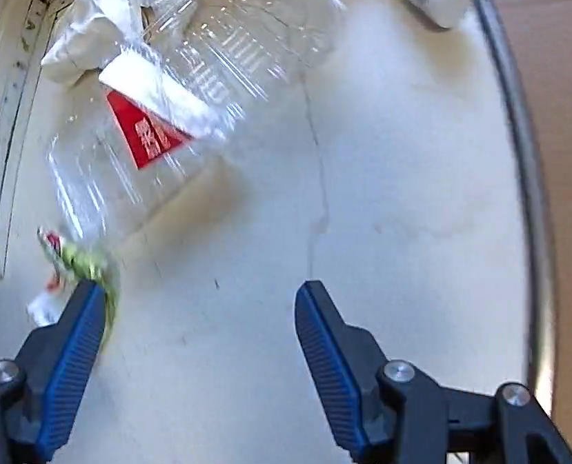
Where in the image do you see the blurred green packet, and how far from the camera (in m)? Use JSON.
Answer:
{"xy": [78, 267], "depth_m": 0.201}

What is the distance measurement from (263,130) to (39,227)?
168mm

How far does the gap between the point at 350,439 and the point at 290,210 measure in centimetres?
13.4

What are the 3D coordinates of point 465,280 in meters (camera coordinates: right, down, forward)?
(0.075, 0.021, 0.164)

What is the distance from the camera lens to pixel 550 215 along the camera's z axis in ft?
0.484

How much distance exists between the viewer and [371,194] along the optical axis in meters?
0.183

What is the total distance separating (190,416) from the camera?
0.630ft

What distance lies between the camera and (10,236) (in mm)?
260

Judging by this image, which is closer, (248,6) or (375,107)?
(375,107)

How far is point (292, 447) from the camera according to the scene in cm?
17.4

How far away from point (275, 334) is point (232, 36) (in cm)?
16.2

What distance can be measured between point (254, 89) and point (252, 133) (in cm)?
2.4

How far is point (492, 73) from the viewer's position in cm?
17.1

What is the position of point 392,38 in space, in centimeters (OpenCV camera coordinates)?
(5.7, -9.2, 19.0)

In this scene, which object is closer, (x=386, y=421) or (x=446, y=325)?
(x=386, y=421)

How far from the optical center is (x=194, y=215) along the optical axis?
21.2 cm

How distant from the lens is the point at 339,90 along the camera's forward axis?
0.643 ft

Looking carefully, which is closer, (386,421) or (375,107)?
(386,421)
